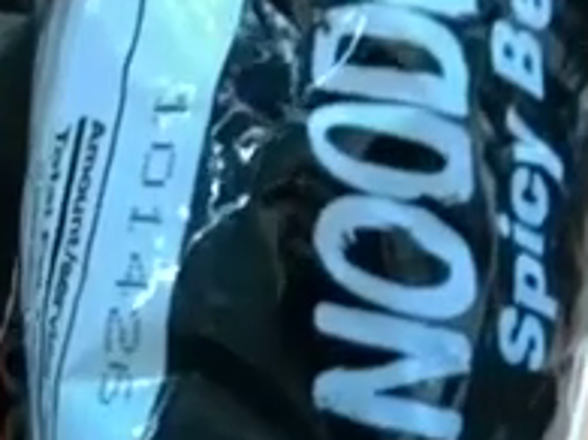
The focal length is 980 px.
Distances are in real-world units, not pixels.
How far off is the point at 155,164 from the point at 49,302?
1.2cm

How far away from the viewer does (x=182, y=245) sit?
0.061 meters

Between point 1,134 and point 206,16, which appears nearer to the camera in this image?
point 206,16

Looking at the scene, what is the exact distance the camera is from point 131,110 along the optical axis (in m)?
0.063

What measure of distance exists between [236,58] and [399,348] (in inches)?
0.81

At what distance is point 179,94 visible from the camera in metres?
0.062

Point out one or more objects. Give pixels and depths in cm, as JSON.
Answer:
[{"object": "black packet", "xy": [324, 290], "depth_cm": 6.0}]

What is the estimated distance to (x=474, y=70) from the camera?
0.063m

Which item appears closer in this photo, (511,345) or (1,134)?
(511,345)

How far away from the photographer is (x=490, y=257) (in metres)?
0.063

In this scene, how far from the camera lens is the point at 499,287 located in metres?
0.064

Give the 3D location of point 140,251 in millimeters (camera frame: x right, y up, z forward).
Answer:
(-10, -2, 61)

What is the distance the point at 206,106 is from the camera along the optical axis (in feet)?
0.202

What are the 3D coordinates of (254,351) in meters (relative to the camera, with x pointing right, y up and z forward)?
(-0.003, -0.008, 0.060)

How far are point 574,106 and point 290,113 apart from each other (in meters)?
0.019

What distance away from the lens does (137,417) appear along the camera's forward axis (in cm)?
6.0

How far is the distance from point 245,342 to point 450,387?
1.3cm

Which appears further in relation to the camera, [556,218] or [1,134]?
[1,134]
